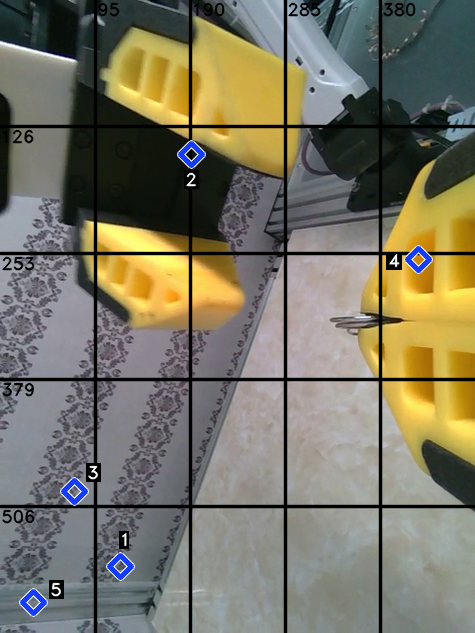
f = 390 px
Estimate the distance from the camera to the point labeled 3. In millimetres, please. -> 640
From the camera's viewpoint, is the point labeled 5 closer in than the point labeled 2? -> No.
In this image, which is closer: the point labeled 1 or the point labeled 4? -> point labeled 4
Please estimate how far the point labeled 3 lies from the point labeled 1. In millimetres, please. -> 180
